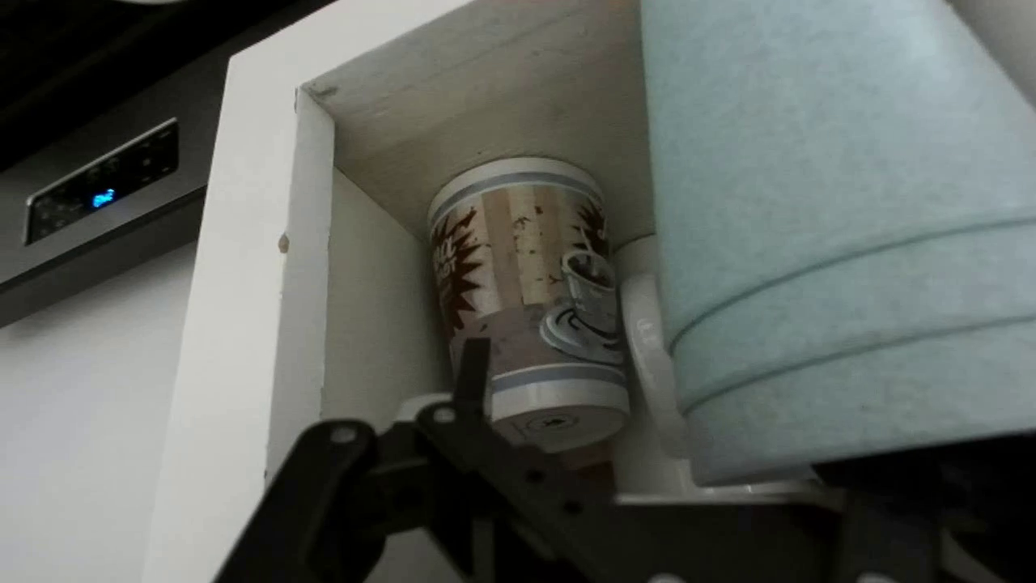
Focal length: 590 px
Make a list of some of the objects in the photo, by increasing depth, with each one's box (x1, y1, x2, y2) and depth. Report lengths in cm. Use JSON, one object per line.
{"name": "white wooden shelf", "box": [145, 0, 653, 583], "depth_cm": 18.9}
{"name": "brown striped coffee mug", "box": [428, 158, 628, 452], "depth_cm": 24.7}
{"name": "black range hood", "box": [0, 0, 329, 326], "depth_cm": 74.3}

